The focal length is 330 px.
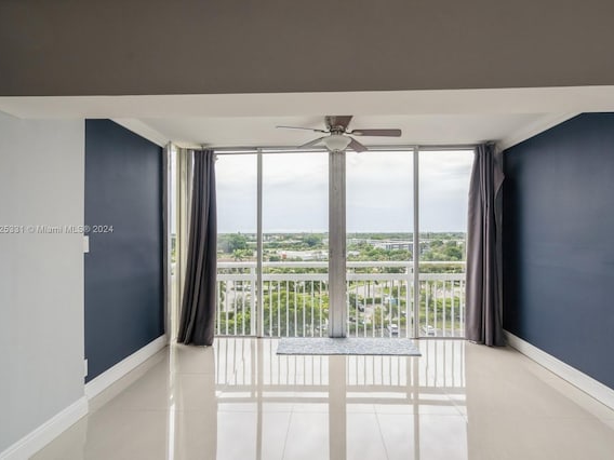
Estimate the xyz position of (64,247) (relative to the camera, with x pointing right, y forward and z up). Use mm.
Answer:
(-1724, 2450, -128)

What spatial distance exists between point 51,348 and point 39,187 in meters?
1.08

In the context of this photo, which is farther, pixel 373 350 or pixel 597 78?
pixel 373 350

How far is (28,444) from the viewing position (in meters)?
2.10

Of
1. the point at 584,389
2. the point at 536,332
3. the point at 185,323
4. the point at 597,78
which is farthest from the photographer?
the point at 185,323

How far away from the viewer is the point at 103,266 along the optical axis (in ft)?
9.77

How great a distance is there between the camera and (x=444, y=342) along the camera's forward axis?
4.08m

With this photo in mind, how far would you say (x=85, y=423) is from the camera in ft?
8.13

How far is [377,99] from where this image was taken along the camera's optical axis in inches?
57.9

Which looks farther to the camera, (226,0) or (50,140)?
(50,140)

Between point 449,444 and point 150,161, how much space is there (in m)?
3.92

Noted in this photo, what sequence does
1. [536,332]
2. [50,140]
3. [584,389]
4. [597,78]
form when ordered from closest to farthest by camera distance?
[597,78]
[50,140]
[584,389]
[536,332]

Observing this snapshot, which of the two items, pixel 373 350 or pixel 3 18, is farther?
pixel 373 350

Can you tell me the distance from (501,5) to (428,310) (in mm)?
3778

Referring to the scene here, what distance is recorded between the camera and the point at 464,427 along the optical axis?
2306 mm

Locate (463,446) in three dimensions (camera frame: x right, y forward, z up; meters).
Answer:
(1.01, 2.10, -1.40)

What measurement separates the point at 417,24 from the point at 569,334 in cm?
310

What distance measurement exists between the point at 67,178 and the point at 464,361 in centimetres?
399

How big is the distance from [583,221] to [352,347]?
2621 mm

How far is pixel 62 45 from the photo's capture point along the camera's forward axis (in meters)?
1.47

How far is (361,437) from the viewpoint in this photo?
222 centimetres

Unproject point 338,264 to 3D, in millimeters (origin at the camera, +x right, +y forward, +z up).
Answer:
(427, 4349, -448)

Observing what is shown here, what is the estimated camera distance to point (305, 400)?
2735mm
